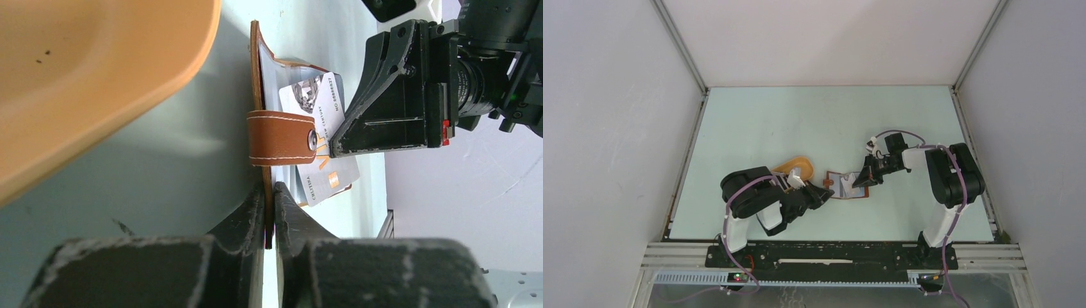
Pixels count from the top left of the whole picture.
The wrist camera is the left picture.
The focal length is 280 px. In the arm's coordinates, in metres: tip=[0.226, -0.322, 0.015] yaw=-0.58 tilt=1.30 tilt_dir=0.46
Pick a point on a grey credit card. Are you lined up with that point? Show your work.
Grey credit card: pixel (332, 179)
Where the gripper would land, going straight down: (252, 188)
Offset right in the image ≈ 0.069 m
Offset up in the image ≈ 0.004 m
Image right, in the arm's axes = (cos(yaw), sin(yaw)) = (cos(-0.58), sin(-0.58)) = (0.836, -0.548)
Image up, in the arm's axes = (-sin(yaw), cos(yaw)) = (0.548, 0.836)
Move = offset right * image right + offset up * image up = 0.069 * (0.836, -0.548) + 0.004 * (0.548, 0.836) = (0.060, -0.034) m
Target = tip + move = (0.226, -0.322) + (0.060, -0.034) = (0.286, -0.356) m
Length of the move = sqrt(0.060^2 + (-0.034)^2) = 0.069 m
Lined up (within 0.02 m)? 0.069 >= 0.02, so no
